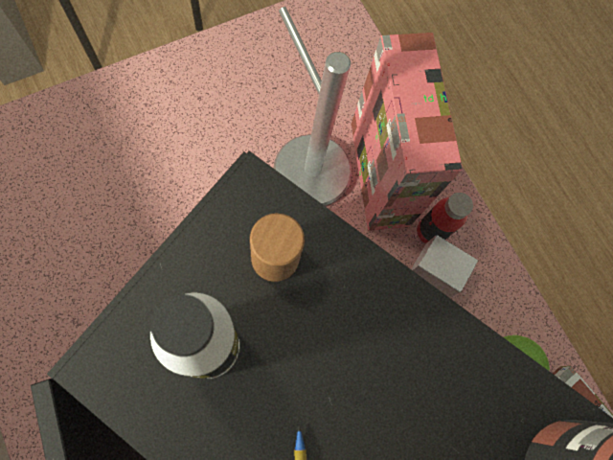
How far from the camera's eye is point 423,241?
736 mm

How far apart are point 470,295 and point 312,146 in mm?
296

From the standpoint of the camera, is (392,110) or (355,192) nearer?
(392,110)

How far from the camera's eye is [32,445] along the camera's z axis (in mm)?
625

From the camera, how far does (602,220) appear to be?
1795 millimetres

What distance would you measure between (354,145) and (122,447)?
49.2 cm

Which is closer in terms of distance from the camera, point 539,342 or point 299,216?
point 299,216

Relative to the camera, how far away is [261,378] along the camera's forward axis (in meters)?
0.391

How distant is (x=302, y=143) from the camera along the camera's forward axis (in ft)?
2.471

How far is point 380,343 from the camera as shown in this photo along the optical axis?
0.405m

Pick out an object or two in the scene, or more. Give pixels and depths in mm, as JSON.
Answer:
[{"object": "cylinder", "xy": [276, 246], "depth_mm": 361}, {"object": "bottle", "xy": [445, 218], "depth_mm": 654}, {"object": "box", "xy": [444, 265], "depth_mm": 683}]

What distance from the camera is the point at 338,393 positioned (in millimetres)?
392

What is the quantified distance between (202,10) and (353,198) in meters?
1.449

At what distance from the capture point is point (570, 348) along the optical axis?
0.714m

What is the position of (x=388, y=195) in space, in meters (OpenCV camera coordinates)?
(0.095, -0.040, 0.619)

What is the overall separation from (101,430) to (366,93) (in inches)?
19.10

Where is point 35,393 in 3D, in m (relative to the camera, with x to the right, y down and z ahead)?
(-0.194, 0.117, 0.374)

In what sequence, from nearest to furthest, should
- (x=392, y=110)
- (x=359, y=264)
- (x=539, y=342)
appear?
(x=359, y=264) → (x=392, y=110) → (x=539, y=342)
